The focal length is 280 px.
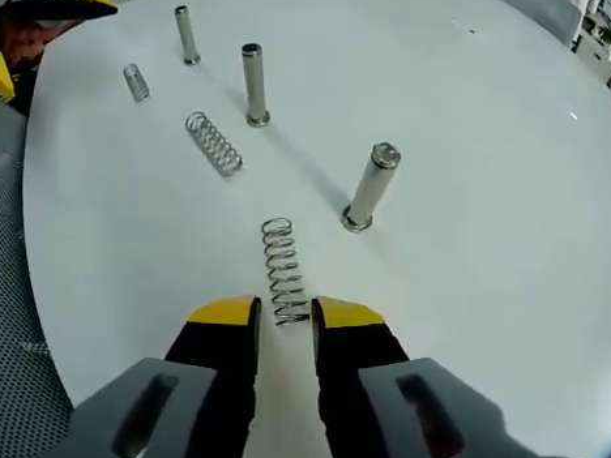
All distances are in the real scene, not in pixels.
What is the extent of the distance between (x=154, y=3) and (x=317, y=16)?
0.332 m

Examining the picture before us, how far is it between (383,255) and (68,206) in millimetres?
208

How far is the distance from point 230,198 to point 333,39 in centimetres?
25.2

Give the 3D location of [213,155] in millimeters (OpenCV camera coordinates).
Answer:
(-61, -48, 171)

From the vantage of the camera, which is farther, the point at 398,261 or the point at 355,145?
the point at 355,145

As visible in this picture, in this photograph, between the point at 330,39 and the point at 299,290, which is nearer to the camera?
the point at 299,290

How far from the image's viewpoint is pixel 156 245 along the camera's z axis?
13.8 centimetres

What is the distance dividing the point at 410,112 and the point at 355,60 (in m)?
0.094

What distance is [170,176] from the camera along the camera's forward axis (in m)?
0.161

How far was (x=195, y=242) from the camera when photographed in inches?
5.60

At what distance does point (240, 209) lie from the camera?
0.508ft

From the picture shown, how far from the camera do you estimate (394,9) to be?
0.366 metres

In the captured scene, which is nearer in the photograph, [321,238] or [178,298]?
[178,298]

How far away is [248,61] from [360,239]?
4.87 inches

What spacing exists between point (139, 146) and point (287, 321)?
6.31 inches

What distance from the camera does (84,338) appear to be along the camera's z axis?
0.348 ft

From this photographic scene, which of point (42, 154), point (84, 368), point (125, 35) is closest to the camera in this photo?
point (84, 368)

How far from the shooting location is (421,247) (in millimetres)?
153

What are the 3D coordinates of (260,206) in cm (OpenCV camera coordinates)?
(-2.6, -1.3, 15.7)

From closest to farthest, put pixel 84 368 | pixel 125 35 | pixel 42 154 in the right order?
pixel 84 368 → pixel 42 154 → pixel 125 35

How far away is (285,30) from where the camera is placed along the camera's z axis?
279mm

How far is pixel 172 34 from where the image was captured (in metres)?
0.266

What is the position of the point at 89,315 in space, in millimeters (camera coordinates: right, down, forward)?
(-115, 53, 113)
